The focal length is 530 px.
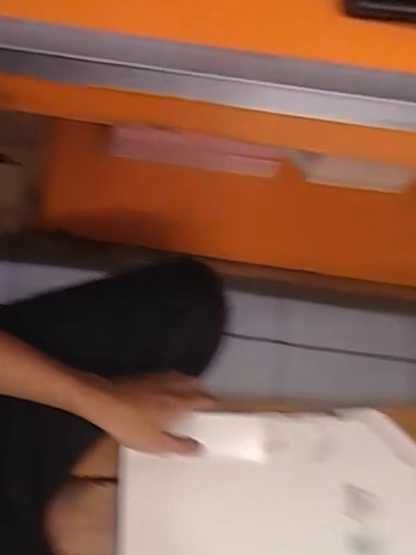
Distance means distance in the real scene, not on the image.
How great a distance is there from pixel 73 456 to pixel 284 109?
43.8 cm

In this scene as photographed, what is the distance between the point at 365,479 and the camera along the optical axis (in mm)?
622

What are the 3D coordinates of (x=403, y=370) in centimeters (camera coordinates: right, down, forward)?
(41.7, 22.1, 123.5)

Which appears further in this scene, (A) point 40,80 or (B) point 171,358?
(B) point 171,358

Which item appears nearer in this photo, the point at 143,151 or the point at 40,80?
the point at 40,80

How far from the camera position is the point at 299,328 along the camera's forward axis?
1.233 m

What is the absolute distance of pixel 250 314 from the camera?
1222 millimetres

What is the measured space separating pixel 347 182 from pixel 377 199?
0.063 meters

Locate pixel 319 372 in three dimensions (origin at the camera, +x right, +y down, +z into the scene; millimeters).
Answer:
(236, 222, 1207)

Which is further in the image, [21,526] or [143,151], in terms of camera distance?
[143,151]

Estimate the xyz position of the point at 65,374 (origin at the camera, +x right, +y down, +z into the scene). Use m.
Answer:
(-0.140, 0.097, 0.492)

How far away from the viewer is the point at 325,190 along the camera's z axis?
104.2cm

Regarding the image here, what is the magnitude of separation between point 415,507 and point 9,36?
2.008ft

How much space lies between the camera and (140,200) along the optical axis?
0.937 metres

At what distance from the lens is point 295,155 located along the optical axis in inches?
39.60

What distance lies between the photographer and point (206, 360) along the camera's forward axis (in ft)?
1.903

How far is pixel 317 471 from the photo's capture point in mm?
619

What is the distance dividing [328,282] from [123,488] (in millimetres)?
551

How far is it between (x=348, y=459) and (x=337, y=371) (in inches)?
23.44

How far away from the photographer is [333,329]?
1246 mm

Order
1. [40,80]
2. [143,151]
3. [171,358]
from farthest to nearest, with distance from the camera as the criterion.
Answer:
[143,151], [171,358], [40,80]

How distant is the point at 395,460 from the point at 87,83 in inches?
20.99

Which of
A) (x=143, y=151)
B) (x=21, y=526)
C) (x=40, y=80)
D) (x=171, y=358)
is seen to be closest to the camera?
(x=40, y=80)
